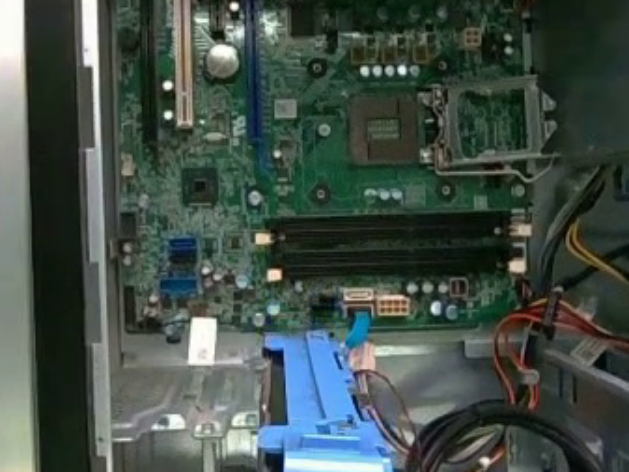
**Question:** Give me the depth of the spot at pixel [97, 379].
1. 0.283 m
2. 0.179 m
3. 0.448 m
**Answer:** 1.

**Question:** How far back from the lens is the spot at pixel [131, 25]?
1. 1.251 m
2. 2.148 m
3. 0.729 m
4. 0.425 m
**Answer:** 4.

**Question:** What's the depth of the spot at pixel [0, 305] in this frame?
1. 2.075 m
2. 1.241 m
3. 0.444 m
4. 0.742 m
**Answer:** 3.

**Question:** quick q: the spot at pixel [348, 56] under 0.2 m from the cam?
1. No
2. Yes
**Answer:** 1.

